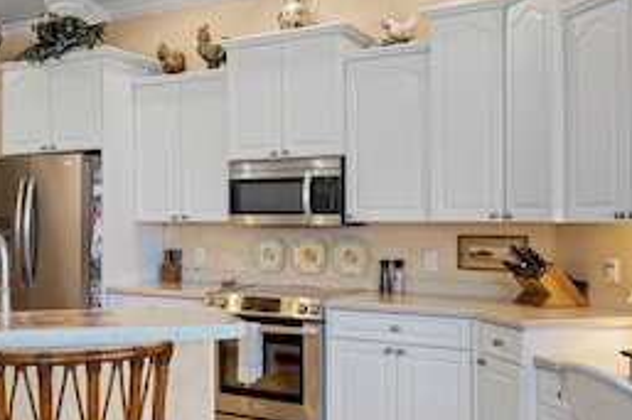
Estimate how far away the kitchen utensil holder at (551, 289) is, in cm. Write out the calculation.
Opposite edges: (514, 300), (588, 300)
True span ≈ 39.2 cm
Span in the image = 588 − 514 = 74 px
Focal length ≈ 690 px
Distance from the camera = focal length × true span ÷ span in the image = 690 × 39.2 ÷ 74 = 365.5 cm
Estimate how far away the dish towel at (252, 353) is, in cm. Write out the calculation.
Opposite edges: (250, 322), (250, 384)
True span ≈ 24.5 cm
Span in the image = 384 − 322 = 62 px
Distance from the camera = focal length × true span ÷ span in the image = 690 × 24.5 ÷ 62 = 272.7 cm
